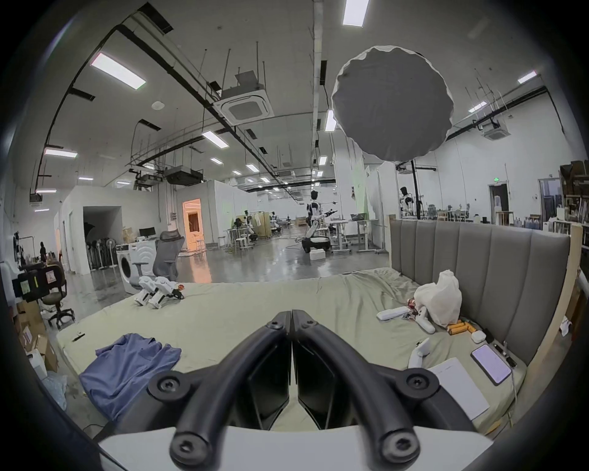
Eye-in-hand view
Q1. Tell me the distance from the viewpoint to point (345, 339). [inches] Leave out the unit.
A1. 20.1

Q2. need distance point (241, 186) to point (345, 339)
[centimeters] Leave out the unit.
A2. 810.0

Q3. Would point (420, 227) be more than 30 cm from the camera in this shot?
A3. Yes

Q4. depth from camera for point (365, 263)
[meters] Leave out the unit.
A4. 2.911

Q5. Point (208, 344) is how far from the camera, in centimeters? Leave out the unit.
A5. 51.8

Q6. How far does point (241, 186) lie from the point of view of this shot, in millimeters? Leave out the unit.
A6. 7693

